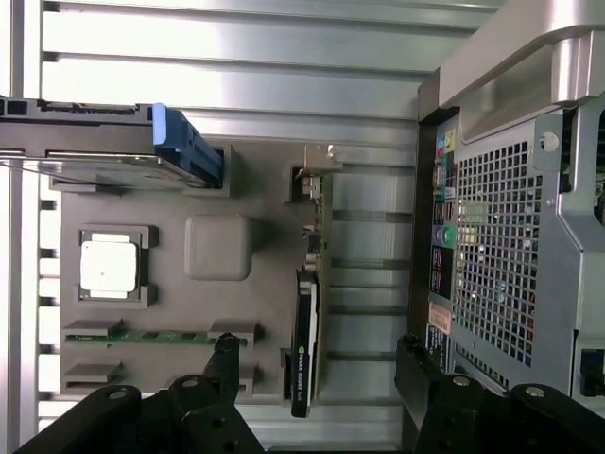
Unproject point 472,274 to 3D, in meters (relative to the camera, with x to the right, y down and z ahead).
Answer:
(0.108, 0.027, 0.234)

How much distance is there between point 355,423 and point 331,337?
79mm

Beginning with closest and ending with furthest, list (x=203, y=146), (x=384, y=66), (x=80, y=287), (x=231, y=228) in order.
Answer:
(x=231, y=228) < (x=203, y=146) < (x=80, y=287) < (x=384, y=66)

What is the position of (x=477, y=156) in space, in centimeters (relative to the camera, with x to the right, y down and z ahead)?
(11.0, -4.7, 23.2)

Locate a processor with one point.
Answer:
[109, 266]

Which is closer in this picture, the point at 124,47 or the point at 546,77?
the point at 546,77

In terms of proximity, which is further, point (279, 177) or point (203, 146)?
point (279, 177)

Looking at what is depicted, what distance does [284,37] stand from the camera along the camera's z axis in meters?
0.305

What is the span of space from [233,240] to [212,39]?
218 millimetres

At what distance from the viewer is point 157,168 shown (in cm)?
17.2

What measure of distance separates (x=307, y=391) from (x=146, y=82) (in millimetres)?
267

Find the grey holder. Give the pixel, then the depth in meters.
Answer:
(218, 248), 0.164 meters

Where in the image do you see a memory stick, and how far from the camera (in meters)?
[143,335], 0.291 meters

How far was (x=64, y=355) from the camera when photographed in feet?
0.982

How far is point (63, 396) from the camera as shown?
0.311 m

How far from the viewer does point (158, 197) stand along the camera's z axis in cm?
29.9

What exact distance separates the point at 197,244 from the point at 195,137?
0.058m

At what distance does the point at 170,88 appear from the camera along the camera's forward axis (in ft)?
0.997

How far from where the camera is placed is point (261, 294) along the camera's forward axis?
0.308 meters

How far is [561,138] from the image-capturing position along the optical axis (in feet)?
0.525
